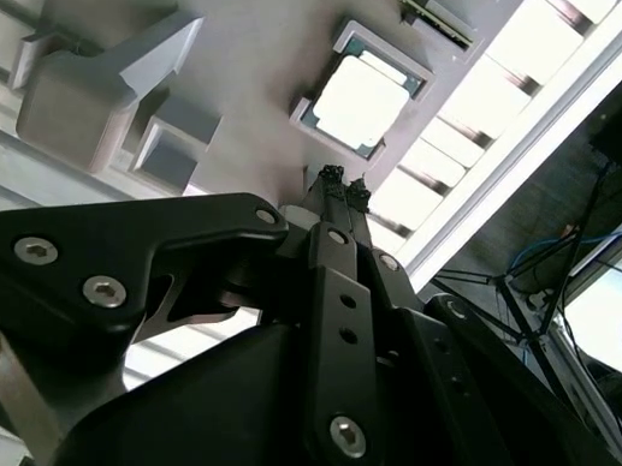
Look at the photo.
Give an estimate of the distance between the cpu at 361,102 and the spot at 102,280. (in mm) No need to be exact.
Answer: 215 mm
Is the cpu at 361,102 out past 400 mm from the camera? Reply YES or NO.
Answer: NO
Please tell me the depth of the spot at 497,203 as seen from the camera. (in mm) No need to be exact.
Answer: 326 mm
how far is it the spot at 374,442 to the spot at 440,342
(in mm) No need to be exact.
Answer: 35 mm
how far behind the spot at 102,280, depth-wise, is the spot at 523,304? (in mm) No need to be exact.
Answer: 1362 mm
Report the depth value at the spot at 207,138. (in mm) No need to be exact.
Answer: 258 mm
